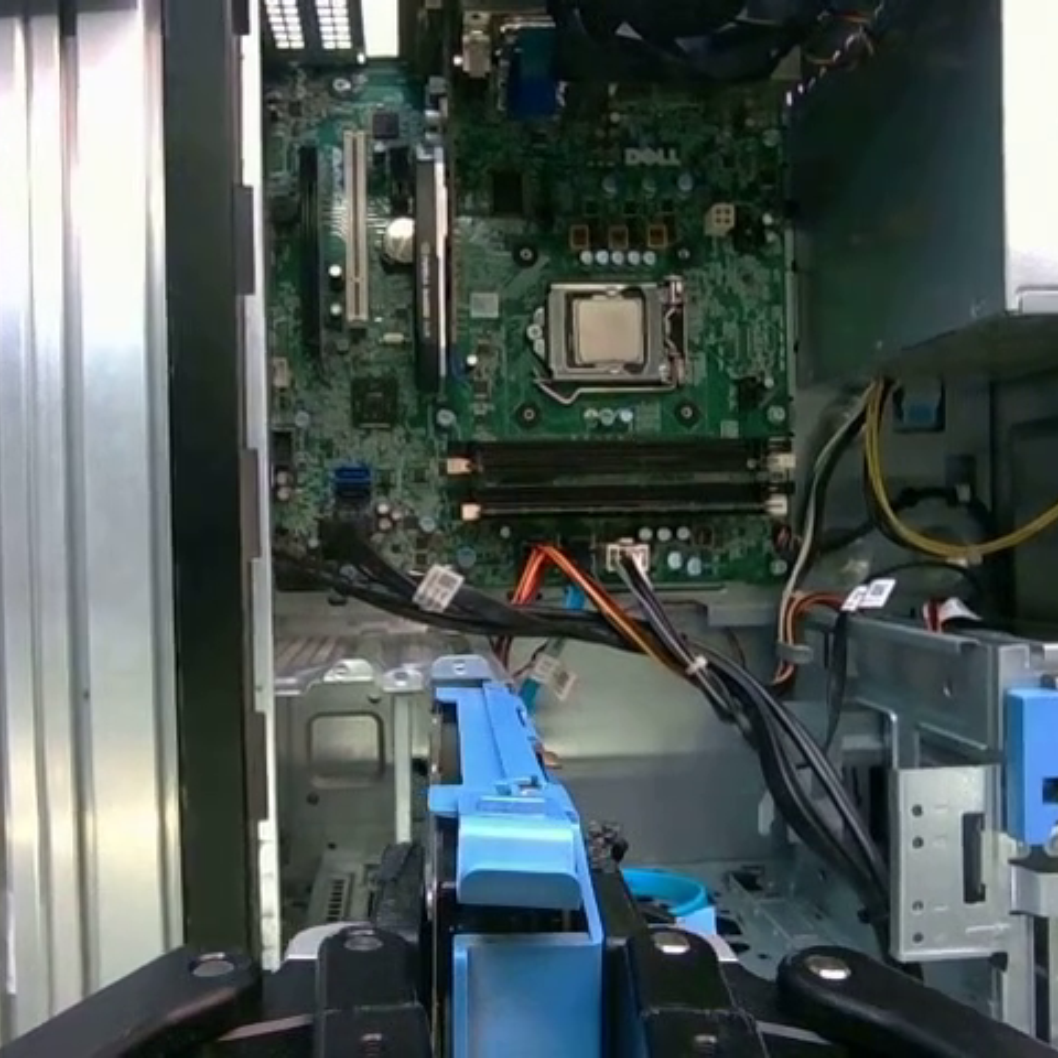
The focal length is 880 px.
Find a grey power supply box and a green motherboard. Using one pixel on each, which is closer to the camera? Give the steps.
Grey power supply box: at (973, 166), depth ≈ 28.8 cm
Green motherboard: at (611, 373), depth ≈ 40.4 cm
Comparison: 28.8 < 40.4
Answer: grey power supply box
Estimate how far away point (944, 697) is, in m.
0.299
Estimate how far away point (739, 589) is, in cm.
42.4
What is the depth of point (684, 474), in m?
0.406
